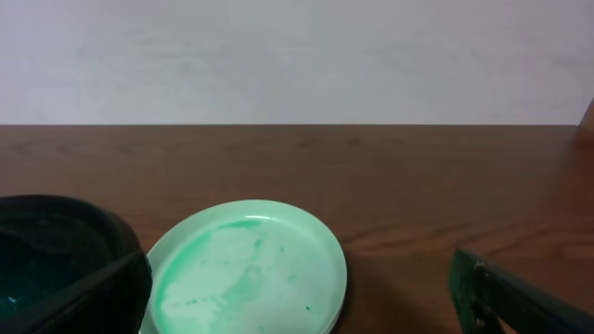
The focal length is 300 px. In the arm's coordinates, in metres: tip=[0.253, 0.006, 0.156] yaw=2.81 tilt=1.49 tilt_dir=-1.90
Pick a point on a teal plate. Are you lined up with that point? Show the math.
Teal plate: pixel (248, 263)
Spot straight below the gripper: below the picture
Offset right in the picture ≈ -0.053 m
Offset up in the picture ≈ 0.147 m
Picture right, in the arm's axes = (cos(yaw), sin(yaw)) = (cos(2.81), sin(2.81)) = (-0.946, 0.326)
Picture up, in the arm's axes = (-sin(yaw), cos(yaw)) = (-0.326, -0.946)
Move = offset right · picture right + offset up · picture up = -0.053 · (-0.946, 0.326) + 0.147 · (-0.326, -0.946) = (0.002, -0.156) m
Goal = tip + move = (0.253, 0.006) + (0.002, -0.156) = (0.255, -0.150) m
Length of the move = √(0.002² + (-0.156)²) = 0.156 m
Lined up (within 0.02 m)? 0.156 ≥ 0.02, so no
